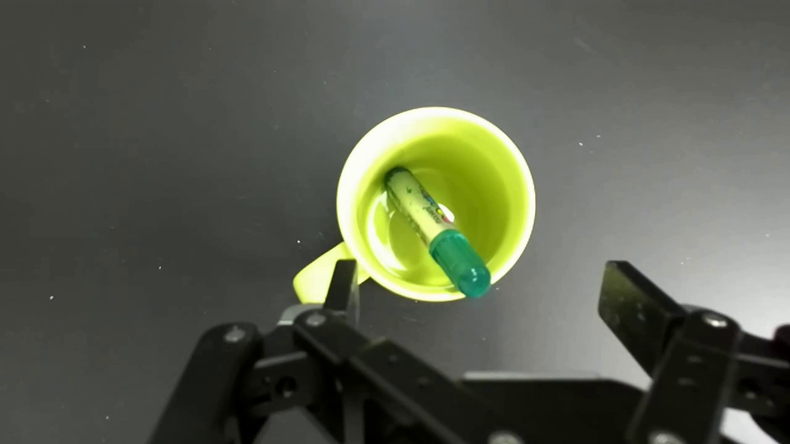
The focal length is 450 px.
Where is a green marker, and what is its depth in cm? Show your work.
Position in the image: (451, 250)
Edge pixels: (424, 242), (450, 222)
Size in the image = sqrt((450 - 424)**2 + (242 - 222)**2) = 33 px
Real size ~ 1.5 cm
Distance = focal length * real size / size in the image = 450 * 1.5 / 33 = 20.5 cm
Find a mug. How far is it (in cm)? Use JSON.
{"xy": [461, 158], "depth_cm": 23.9}
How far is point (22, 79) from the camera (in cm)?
30.4
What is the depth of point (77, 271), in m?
0.29
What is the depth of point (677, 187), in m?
0.29
